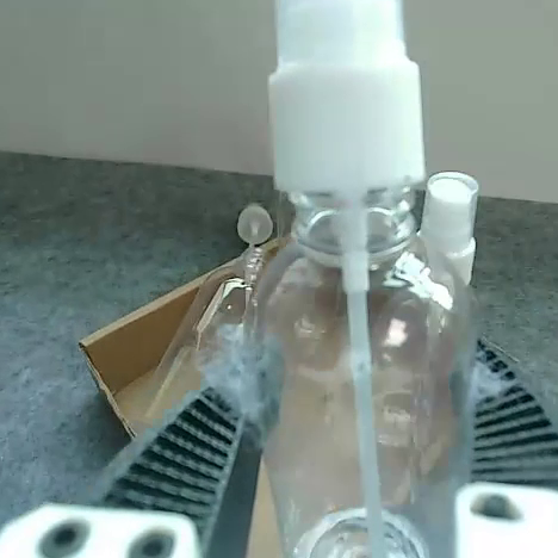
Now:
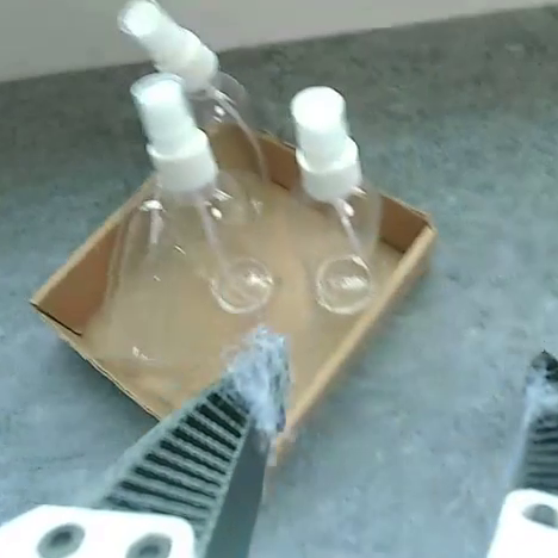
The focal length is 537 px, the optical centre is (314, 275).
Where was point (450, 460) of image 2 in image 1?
out of view
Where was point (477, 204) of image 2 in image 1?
[557, 370]
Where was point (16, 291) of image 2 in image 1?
[58, 340]
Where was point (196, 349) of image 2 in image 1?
hidden
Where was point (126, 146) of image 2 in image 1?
[211, 236]
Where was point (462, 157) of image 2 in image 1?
[542, 323]
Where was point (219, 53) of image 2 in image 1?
hidden
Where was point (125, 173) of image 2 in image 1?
[203, 259]
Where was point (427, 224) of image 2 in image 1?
hidden
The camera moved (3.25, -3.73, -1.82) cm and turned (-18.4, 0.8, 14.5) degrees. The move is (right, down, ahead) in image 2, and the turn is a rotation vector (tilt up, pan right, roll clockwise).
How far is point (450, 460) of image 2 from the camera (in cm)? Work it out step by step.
In image 1: out of view, so can't triangulate
Estimated depth ≈ 26.0 cm
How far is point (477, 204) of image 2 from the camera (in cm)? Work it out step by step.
In image 1: (557, 370)
Lens distortion: small
Without the rotation = (557, 370) rotated by (18.4, -0.8, -14.5) degrees = (545, 134)
Shift in y = 134 - 204 = -70 px
Pixels from centre = 134 - 275 = -141 px
Depth = (focal length * move down - pixels from centre * move ahead) / shift = (537 * (-3.73) - (-141) * (-1.82)) / (-70) = (-2003.01 - 256.62) / (-70) = -2259.63 / (-70) = 32.3 cm
